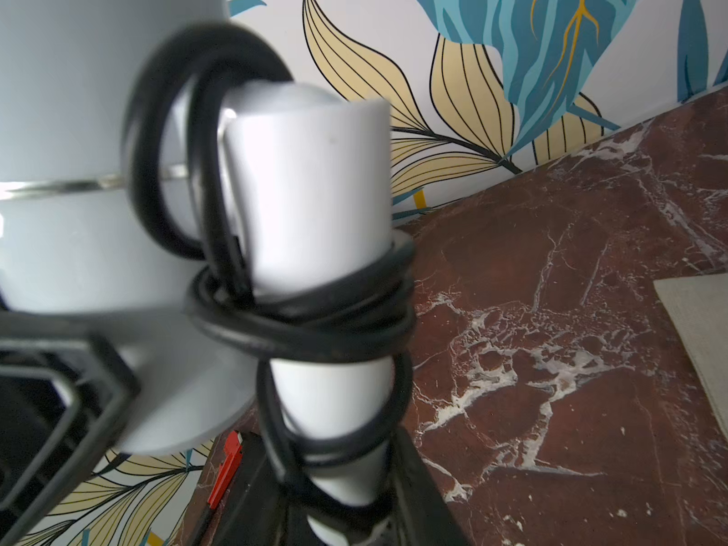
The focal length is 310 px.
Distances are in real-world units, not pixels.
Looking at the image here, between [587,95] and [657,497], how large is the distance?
37.8 centimetres

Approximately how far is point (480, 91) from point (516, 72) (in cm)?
4.1

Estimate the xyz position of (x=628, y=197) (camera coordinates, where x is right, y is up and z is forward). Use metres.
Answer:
(0.266, 0.072, 0.335)

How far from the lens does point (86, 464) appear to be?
2.78 inches

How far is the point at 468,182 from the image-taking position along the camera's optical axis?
1.659ft

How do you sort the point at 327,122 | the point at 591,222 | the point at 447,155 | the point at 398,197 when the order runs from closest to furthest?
the point at 327,122
the point at 591,222
the point at 447,155
the point at 398,197

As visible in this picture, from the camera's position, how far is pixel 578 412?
0.894 feet

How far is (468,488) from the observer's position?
295mm

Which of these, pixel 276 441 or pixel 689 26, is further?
pixel 689 26

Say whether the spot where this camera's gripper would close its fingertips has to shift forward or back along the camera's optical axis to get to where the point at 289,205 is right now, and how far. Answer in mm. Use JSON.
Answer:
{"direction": "back", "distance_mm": 48}

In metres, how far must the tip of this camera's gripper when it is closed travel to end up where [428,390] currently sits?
0.299

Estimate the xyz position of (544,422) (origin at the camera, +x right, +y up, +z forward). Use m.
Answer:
(0.156, -0.121, 0.284)

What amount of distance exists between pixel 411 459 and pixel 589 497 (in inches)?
9.84

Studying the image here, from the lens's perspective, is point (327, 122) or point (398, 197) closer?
point (327, 122)

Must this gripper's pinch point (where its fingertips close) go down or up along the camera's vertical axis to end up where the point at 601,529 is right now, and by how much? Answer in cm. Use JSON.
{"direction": "down", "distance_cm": 11.8}

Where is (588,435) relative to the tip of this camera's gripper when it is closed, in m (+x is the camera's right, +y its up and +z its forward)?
(0.184, -0.071, 0.166)

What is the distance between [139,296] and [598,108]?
50.4 cm

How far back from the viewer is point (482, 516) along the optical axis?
278 mm

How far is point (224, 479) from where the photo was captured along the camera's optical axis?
52.7cm

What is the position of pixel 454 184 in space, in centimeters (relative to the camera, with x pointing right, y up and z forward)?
(14.6, 13.5, 51.6)

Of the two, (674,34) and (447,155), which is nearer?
(674,34)

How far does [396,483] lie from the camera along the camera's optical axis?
0.076 metres

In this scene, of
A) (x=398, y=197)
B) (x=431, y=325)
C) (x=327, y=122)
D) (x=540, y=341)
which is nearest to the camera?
(x=327, y=122)

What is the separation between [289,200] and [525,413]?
32.3 cm

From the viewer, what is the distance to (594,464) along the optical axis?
0.251m

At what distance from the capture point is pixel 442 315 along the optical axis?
16.32 inches

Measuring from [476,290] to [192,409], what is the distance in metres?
0.369
